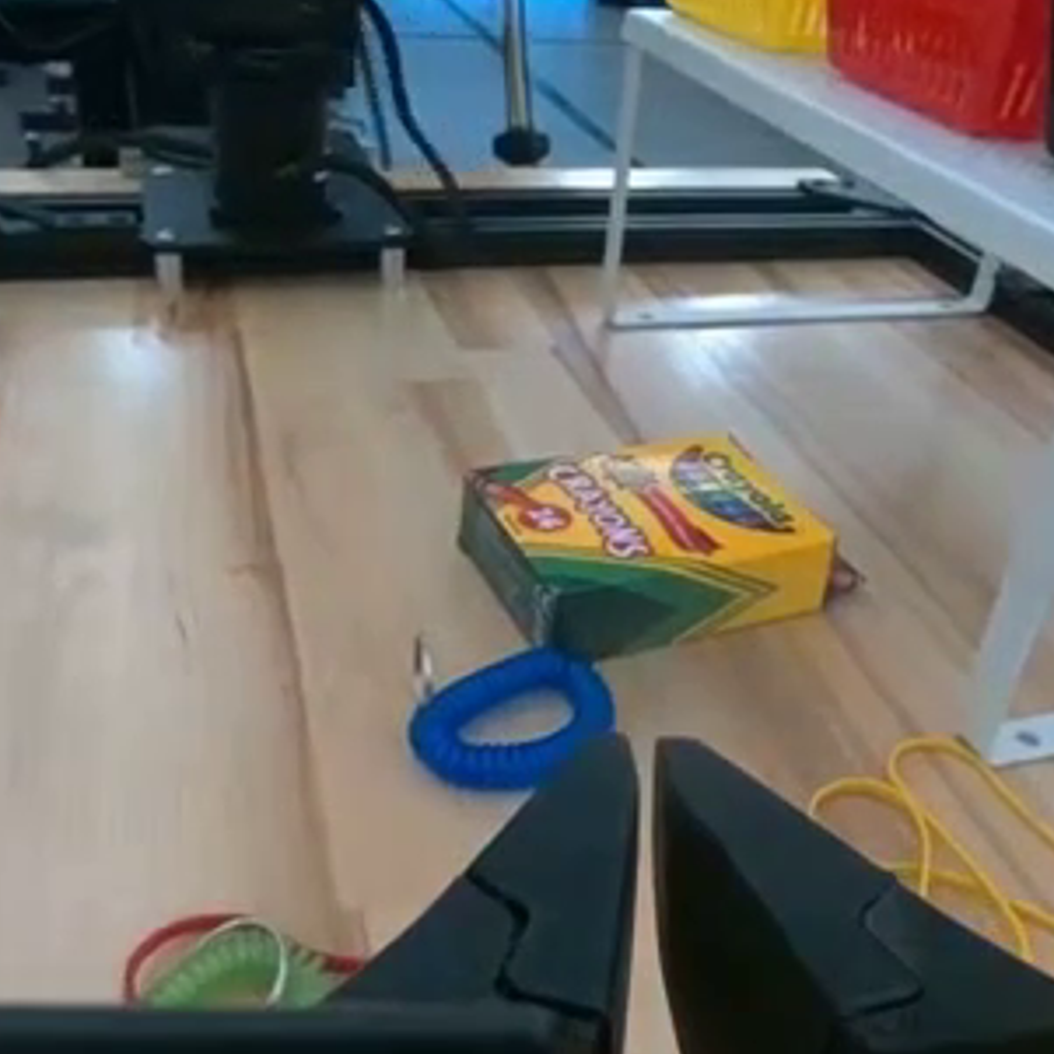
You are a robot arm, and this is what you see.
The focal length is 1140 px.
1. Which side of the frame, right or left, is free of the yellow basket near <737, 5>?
left
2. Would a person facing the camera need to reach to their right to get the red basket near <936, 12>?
no
